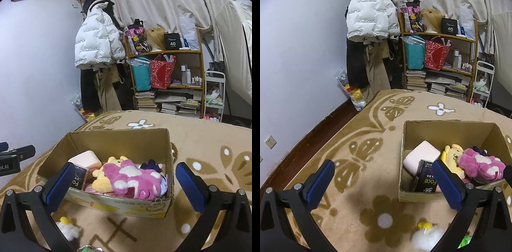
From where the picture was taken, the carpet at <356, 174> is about 27.8 cm away.
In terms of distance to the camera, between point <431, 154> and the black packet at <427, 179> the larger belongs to point <431, 154>.
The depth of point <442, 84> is 102.5 cm.
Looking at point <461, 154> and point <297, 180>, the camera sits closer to point <461, 154>.
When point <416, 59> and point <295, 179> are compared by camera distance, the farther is point <416, 59>.
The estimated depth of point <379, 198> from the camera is 22.9 cm.
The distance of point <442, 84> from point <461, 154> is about 99.8 cm.
